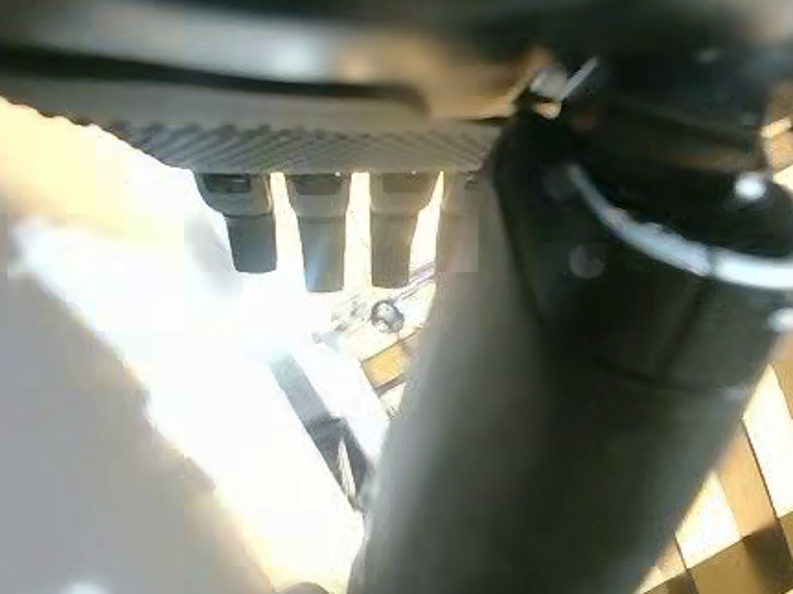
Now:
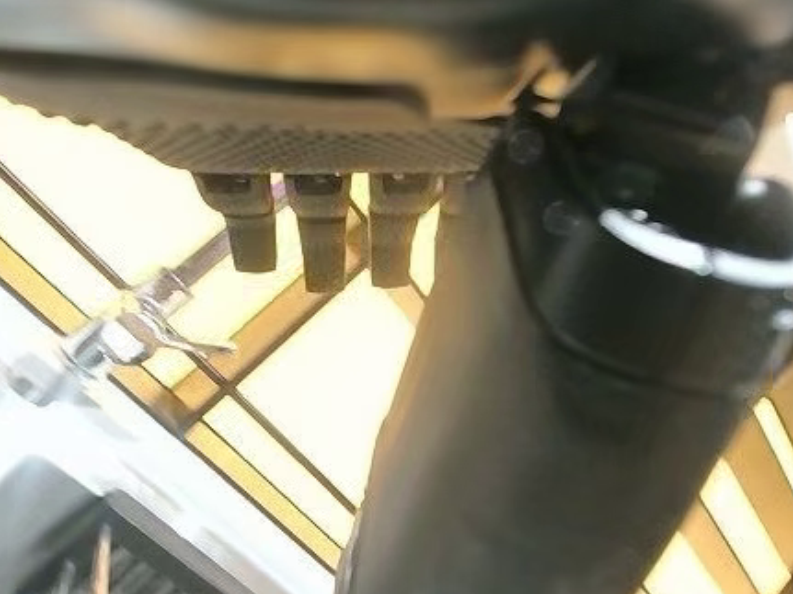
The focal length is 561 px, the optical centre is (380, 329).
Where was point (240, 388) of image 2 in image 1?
hidden
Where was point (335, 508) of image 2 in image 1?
hidden
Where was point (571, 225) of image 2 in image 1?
on the gripper
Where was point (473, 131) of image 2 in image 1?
on the gripper
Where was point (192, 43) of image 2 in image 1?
on the gripper
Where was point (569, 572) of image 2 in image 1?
on the gripper
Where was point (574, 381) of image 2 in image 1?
on the gripper
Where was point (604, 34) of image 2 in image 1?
on the gripper
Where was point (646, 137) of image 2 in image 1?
on the gripper
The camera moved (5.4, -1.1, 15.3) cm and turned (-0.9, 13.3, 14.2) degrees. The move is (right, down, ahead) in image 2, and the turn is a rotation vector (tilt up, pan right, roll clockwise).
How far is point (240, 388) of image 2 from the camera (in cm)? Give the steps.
Same point in image 1: hidden, so can't triangulate
Depth ≈ 60.3 cm
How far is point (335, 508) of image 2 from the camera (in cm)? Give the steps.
Same point in image 1: hidden, so can't triangulate
Depth ≈ 67.7 cm
